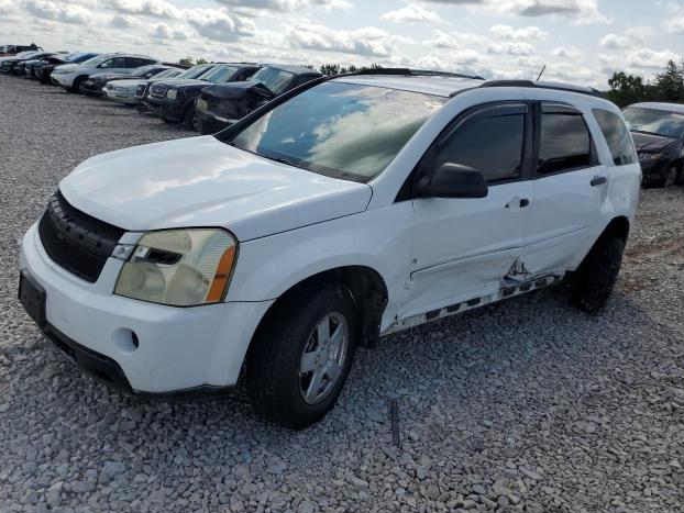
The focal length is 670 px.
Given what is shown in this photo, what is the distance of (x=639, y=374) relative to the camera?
4.55m

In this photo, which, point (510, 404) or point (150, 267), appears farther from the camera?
point (510, 404)

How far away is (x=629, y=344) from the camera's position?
16.5 ft

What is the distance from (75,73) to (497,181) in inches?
944

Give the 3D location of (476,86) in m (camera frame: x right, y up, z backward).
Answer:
(0.84, 1.07, -4.21)

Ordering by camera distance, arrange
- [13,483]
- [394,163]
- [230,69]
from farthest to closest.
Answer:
[230,69], [394,163], [13,483]

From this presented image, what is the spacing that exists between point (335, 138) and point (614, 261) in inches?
109

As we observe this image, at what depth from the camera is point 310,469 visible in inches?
123

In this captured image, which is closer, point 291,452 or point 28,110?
point 291,452

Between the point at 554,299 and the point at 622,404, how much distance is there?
1.79m

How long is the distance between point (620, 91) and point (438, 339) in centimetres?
3246

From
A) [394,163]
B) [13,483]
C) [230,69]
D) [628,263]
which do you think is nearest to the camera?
[13,483]

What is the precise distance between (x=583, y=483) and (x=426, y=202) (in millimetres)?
1605

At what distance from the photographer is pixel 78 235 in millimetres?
3080

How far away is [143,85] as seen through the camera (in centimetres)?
1879

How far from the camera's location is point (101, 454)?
3051mm

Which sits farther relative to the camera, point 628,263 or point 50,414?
point 628,263

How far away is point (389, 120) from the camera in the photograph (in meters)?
3.92

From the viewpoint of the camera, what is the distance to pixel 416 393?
3927 millimetres

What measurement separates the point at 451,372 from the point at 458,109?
1.62m

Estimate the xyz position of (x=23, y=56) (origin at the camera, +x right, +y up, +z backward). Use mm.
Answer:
(-16116, 10133, -34032)

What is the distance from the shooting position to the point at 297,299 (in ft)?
10.3

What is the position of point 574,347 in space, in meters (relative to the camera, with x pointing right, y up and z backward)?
(1.68, -0.66, -4.87)
